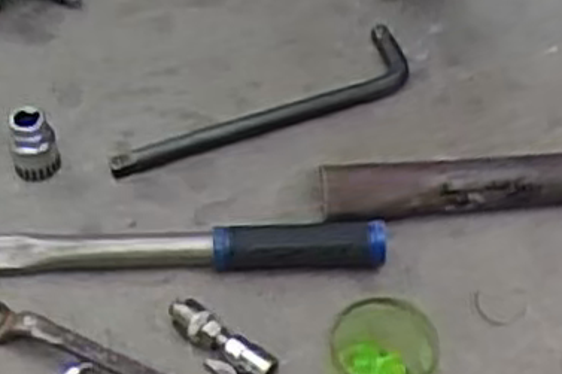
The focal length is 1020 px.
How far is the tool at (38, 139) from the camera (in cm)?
70.9
